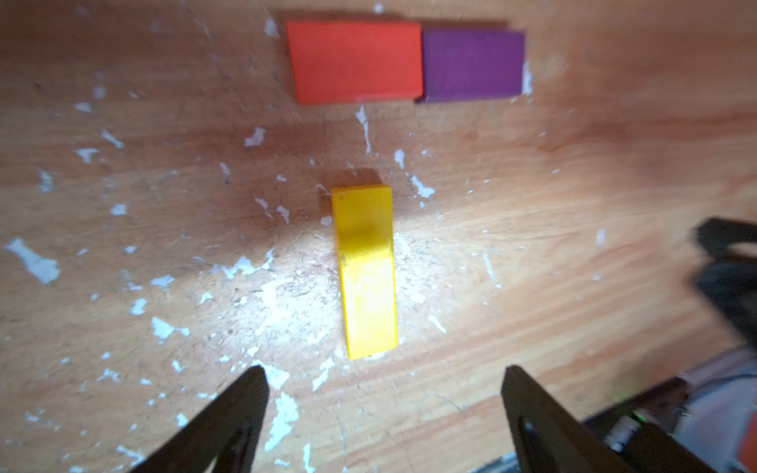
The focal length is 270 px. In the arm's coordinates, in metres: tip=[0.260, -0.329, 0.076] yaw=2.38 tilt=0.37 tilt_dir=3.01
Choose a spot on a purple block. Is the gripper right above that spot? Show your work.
Purple block: at (474, 66)
Spot straight below the gripper: (353, 304)
Gap right in the picture: about 0.066 m
Gap up in the picture: about 0.115 m
Picture right, in the arm's axes = (cos(yaw), sin(yaw)) = (cos(2.38), sin(2.38)) = (-0.724, 0.690)
Picture up, in the arm's axes = (-sin(yaw), cos(yaw)) = (-0.690, -0.724)
Move = gap right * picture right + gap up * picture up = 0.066 * (-0.724, 0.690) + 0.115 * (-0.690, -0.724) = (-0.127, -0.038) m
Target = tip + move = (0.260, -0.329) + (-0.127, -0.038) = (0.133, -0.367) m
Distance to move = sqrt((-0.127)^2 + (-0.038)^2) = 0.133 m
Lined up (within 0.02 m)? 0.133 >= 0.02, so no
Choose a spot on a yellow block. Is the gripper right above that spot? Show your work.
Yellow block: at (365, 270)
Spot straight below the gripper: (353, 304)
Gap right in the picture: about 0.008 m
Gap up in the picture: about 0.018 m
Picture right, in the arm's axes = (cos(yaw), sin(yaw)) = (cos(2.38), sin(2.38)) = (-0.724, 0.690)
Picture up, in the arm's axes = (-sin(yaw), cos(yaw)) = (-0.690, -0.724)
Move = gap right * picture right + gap up * picture up = 0.008 * (-0.724, 0.690) + 0.018 * (-0.690, -0.724) = (-0.018, -0.008) m
Target = tip + move = (0.260, -0.329) + (-0.018, -0.008) = (0.242, -0.337) m
Distance to move = sqrt((-0.018)^2 + (-0.008)^2) = 0.01970 m
Lined up (within 0.02 m)? 0.01970 < 0.02, so yes
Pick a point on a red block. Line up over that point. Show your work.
Red block: at (353, 62)
Spot straight below the gripper: (353, 304)
Gap right in the picture: about 0.003 m
Gap up in the picture: about 0.111 m
Picture right, in the arm's axes = (cos(yaw), sin(yaw)) = (cos(2.38), sin(2.38)) = (-0.724, 0.690)
Picture up, in the arm's axes = (-sin(yaw), cos(yaw)) = (-0.690, -0.724)
Move = gap right * picture right + gap up * picture up = 0.003 * (-0.724, 0.690) + 0.111 * (-0.690, -0.724) = (-0.079, -0.078) m
Target = tip + move = (0.260, -0.329) + (-0.079, -0.078) = (0.181, -0.407) m
Distance to move = sqrt((-0.079)^2 + (-0.078)^2) = 0.111 m
Already lined up (within 0.02 m)? 0.111 >= 0.02, so no
